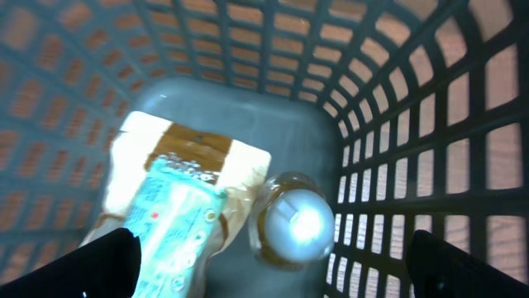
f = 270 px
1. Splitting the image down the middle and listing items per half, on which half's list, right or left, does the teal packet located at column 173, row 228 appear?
left
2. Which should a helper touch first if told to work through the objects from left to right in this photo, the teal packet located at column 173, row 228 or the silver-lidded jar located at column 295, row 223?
the teal packet
